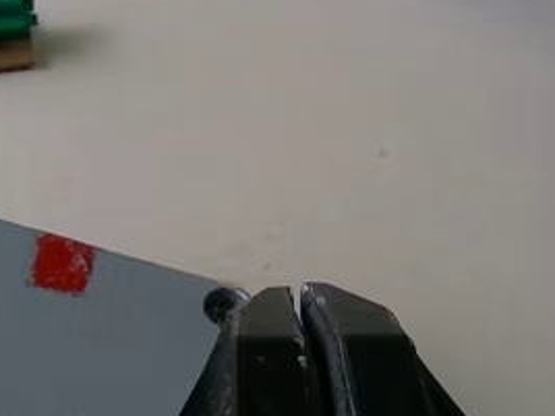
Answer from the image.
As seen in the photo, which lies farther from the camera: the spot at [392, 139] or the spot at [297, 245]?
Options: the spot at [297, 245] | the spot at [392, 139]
the spot at [392, 139]
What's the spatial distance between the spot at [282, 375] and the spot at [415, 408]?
1.1 cm
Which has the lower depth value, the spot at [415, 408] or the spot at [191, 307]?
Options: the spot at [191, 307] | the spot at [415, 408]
the spot at [415, 408]
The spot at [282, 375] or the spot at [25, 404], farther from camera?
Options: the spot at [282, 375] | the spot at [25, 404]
the spot at [25, 404]
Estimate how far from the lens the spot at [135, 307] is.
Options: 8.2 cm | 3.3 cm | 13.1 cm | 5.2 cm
13.1 cm
